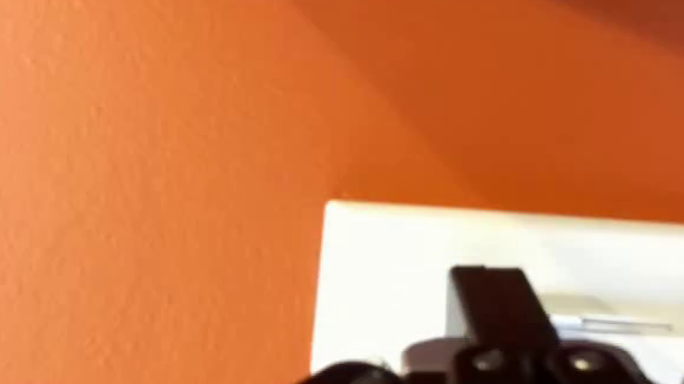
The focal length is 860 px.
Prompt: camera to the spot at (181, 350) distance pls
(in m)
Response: 0.187 m

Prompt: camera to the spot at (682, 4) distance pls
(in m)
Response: 0.215 m

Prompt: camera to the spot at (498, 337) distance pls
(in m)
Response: 0.137 m

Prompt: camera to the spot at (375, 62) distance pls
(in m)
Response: 0.211 m

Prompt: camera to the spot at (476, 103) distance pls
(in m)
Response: 0.207 m

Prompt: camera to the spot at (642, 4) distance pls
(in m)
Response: 0.215 m

